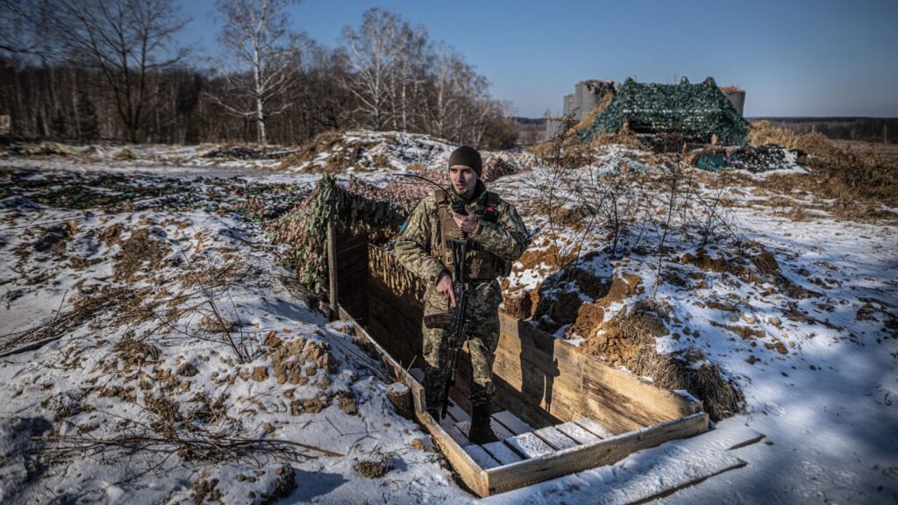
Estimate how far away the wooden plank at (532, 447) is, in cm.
303.5
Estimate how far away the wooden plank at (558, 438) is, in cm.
313.9
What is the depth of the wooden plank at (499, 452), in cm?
294.8
